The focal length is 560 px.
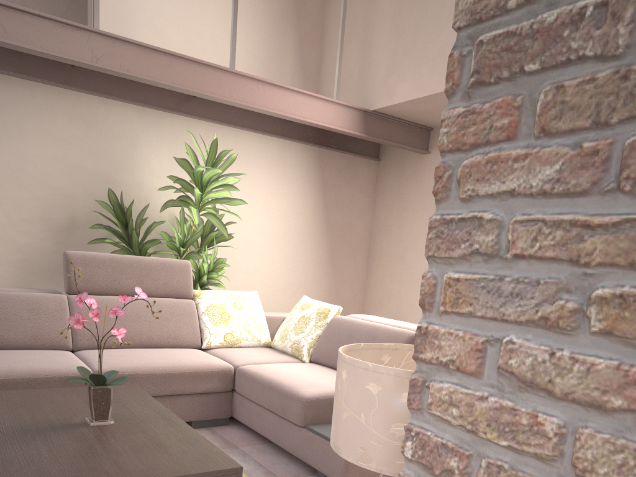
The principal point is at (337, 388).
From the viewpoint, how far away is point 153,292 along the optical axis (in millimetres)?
3642

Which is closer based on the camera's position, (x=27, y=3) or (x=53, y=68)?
(x=53, y=68)

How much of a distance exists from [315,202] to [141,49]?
205cm

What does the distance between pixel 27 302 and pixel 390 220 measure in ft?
11.1

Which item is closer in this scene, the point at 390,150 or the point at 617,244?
the point at 617,244

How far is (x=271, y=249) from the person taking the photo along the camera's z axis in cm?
509

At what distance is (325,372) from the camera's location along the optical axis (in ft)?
10.7

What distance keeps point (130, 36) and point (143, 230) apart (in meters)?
1.38

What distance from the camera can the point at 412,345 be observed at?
4.55 ft

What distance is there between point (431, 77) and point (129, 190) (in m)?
2.37

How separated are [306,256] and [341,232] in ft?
1.48

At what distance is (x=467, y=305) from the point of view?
778 millimetres

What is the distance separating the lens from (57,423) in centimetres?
207

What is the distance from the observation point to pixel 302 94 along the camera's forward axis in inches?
164

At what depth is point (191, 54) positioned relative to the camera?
4.42 meters

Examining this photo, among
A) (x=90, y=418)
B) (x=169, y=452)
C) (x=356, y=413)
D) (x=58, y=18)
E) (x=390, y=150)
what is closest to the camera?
(x=356, y=413)

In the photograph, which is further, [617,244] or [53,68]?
[53,68]

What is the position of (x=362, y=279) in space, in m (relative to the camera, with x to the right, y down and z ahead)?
(0.26, -1.11, 5.74)

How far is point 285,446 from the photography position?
2.90 meters

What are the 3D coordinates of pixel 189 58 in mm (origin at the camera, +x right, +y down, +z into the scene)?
(-953, -2139, 3640)

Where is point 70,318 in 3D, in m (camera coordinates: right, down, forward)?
(-0.92, -0.24, 1.95)

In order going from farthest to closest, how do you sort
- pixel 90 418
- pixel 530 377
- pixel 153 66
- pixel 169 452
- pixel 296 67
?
pixel 296 67
pixel 153 66
pixel 90 418
pixel 169 452
pixel 530 377

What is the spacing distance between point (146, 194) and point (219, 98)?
100cm
